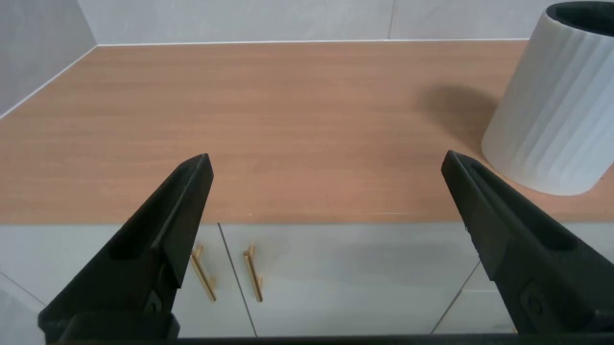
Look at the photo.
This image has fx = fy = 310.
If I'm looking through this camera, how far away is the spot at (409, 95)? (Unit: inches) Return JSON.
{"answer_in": 24.6}
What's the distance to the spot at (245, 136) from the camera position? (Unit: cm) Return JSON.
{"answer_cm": 52.1}
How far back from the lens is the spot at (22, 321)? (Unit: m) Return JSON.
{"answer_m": 0.604}
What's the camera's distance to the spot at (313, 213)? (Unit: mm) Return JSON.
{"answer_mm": 396}
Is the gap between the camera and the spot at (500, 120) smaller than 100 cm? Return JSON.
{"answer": true}
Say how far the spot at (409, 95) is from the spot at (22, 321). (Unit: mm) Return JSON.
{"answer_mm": 882}
